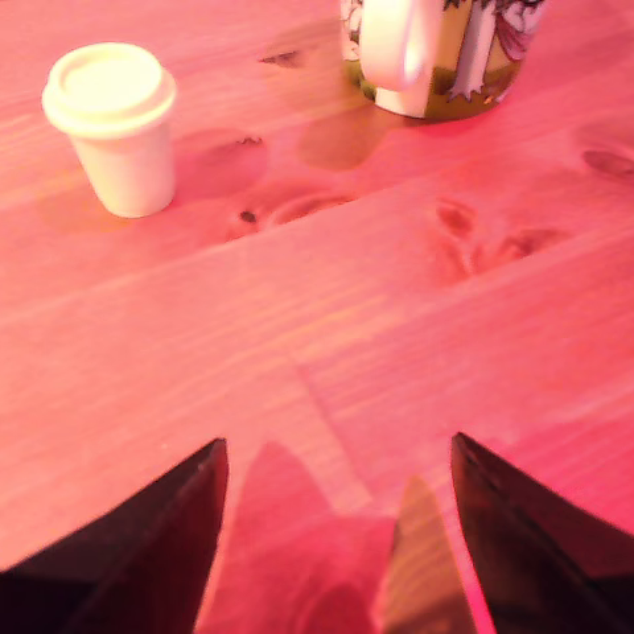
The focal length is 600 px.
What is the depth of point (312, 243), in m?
0.191
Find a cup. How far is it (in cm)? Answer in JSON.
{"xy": [107, 95], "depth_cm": 16.4}
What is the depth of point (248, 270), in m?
0.184
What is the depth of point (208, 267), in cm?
18.4
